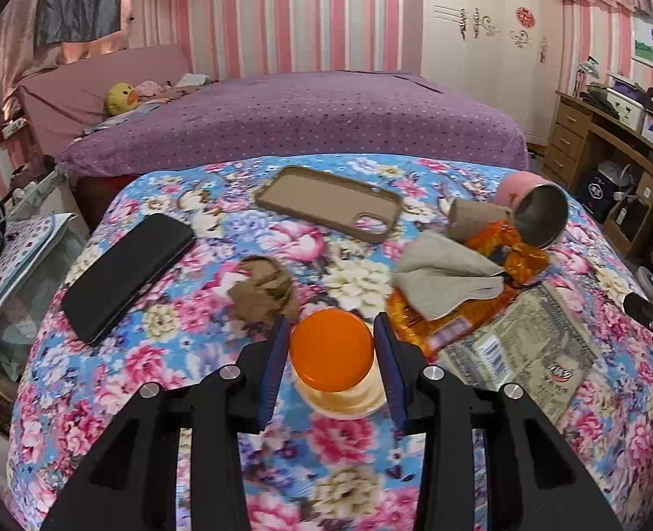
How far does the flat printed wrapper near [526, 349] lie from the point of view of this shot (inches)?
roughly 5.6 in

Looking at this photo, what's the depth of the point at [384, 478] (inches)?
roughly 4.2 in

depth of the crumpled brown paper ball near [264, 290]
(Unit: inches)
roughly 6.3 in

